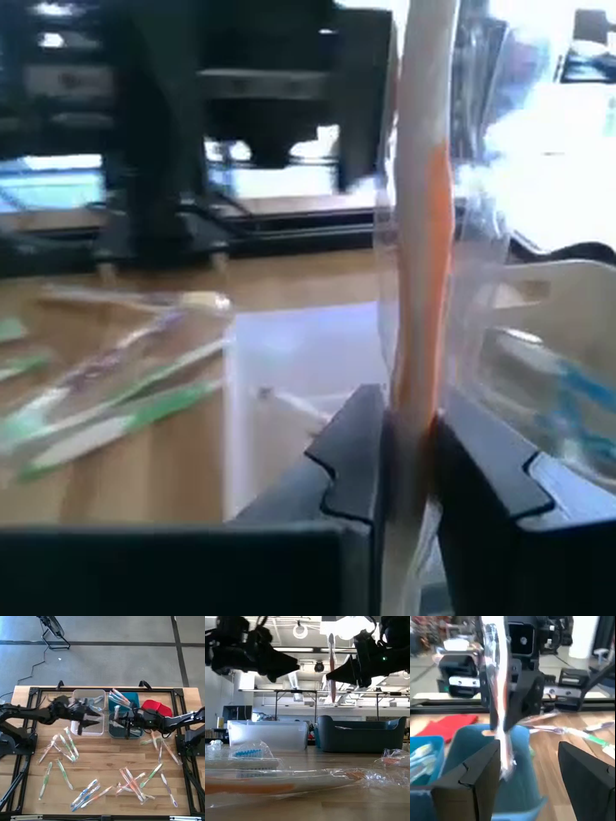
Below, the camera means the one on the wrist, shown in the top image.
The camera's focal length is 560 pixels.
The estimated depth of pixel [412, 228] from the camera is 8.3 cm.
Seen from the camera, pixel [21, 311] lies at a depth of 49.5 cm.
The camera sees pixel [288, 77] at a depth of 20.9 cm.
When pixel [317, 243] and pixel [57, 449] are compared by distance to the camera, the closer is pixel [57, 449].
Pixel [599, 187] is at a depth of 330.5 cm.
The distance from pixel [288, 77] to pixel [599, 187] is 366.4 cm.
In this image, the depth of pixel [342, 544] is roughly 3.4 cm.
